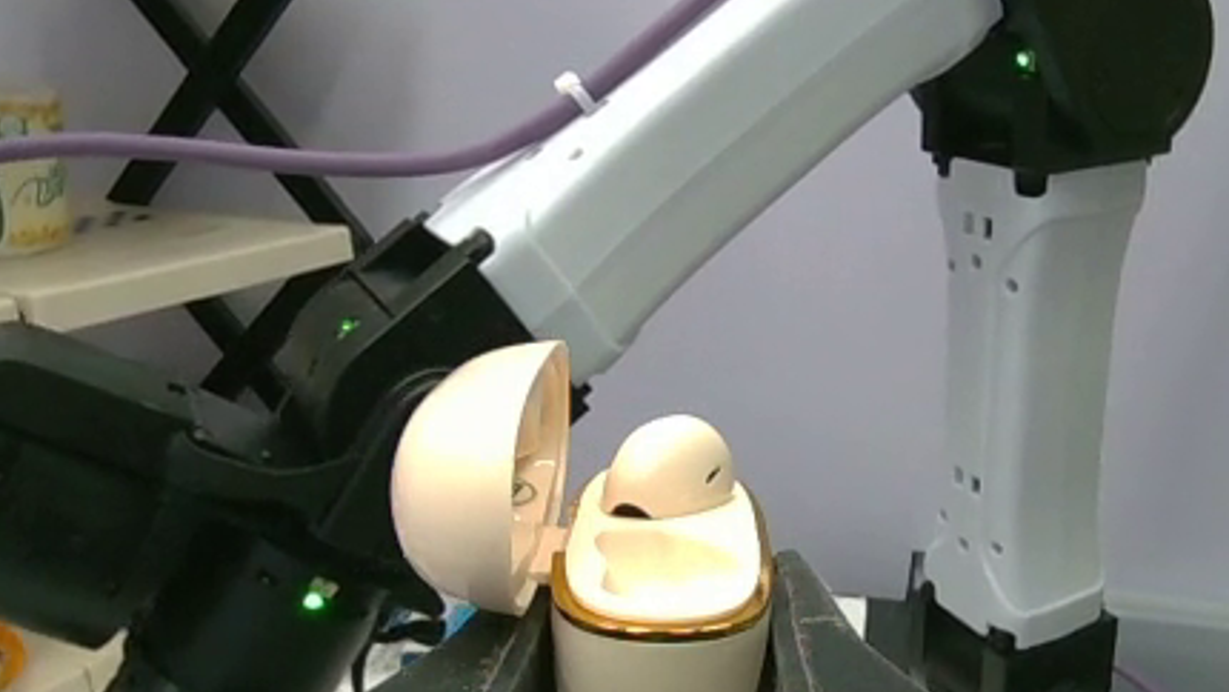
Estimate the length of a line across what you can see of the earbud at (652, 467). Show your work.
Actual size ≈ 1.3 cm
Edge pixels: (610, 467), (730, 467)
Size in pixels = 730 − 610 = 120 px
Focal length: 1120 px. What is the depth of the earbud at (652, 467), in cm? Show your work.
Distance from the camera = focal length × actual size / size in pixels = 1120 × 1.3 / 120 = 12.1 cm
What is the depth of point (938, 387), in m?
0.79
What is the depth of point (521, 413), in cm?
11.6
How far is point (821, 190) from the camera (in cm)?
76.2
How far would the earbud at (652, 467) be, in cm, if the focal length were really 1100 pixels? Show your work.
Distance from the camera = focal length × actual size / size in pixels = 1100 × 1.3 / 120 = 11.9 cm
